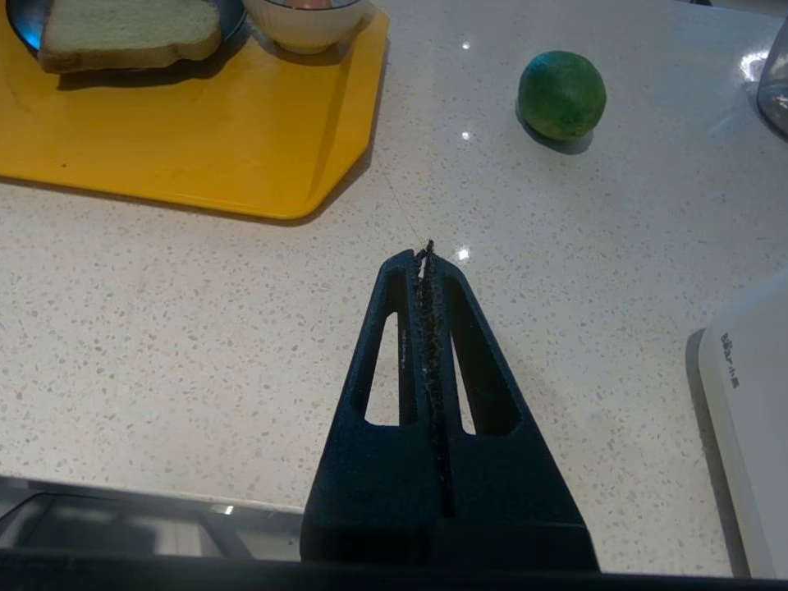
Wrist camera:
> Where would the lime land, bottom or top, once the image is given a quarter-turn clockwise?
bottom
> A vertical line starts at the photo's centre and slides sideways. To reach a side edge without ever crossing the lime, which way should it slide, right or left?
left
